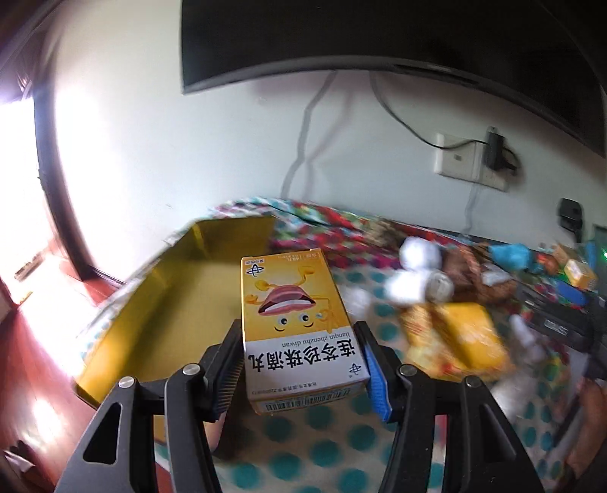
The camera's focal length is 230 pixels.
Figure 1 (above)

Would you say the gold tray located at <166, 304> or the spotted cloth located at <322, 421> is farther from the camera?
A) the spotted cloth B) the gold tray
B) the gold tray

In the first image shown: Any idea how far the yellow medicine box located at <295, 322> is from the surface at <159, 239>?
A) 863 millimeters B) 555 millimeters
A) 863 millimeters

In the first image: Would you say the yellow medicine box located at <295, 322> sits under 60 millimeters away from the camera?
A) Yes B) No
B) No

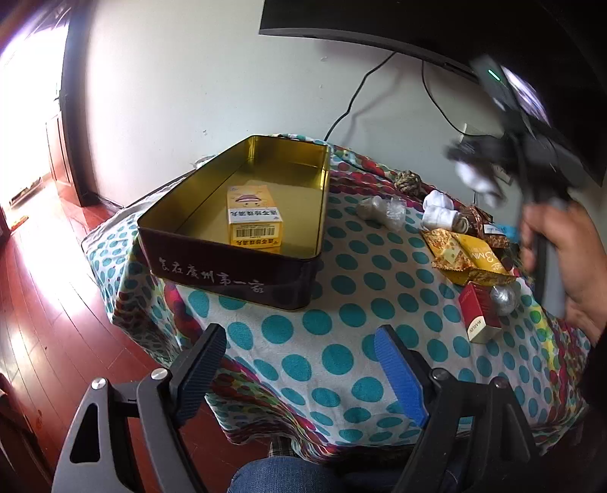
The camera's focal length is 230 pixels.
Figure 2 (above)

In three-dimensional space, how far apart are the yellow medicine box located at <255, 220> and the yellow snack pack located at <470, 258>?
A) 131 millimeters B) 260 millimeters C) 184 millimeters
B) 260 millimeters

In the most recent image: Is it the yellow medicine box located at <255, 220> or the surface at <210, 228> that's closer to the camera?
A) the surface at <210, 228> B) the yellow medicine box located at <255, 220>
B) the yellow medicine box located at <255, 220>

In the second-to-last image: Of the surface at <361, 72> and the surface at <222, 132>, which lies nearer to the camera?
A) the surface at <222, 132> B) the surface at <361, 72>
B) the surface at <361, 72>

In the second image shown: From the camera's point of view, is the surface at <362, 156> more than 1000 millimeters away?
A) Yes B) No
B) No

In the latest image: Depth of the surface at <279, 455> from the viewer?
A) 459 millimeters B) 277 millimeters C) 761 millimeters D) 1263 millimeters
A) 459 millimeters

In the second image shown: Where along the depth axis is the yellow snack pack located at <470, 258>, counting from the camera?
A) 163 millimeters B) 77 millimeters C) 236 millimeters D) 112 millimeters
C) 236 millimeters

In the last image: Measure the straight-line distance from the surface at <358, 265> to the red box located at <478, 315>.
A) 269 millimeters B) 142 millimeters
B) 142 millimeters

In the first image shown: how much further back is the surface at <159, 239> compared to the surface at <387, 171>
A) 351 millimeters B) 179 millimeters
A) 351 millimeters

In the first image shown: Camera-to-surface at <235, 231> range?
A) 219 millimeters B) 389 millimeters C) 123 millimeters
B) 389 millimeters

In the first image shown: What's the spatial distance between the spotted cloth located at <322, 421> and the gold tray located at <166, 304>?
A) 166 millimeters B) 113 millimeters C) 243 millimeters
C) 243 millimeters

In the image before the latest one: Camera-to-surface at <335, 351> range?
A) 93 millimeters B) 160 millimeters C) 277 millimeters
A) 93 millimeters

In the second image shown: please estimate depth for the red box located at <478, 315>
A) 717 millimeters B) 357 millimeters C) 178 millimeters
C) 178 millimeters

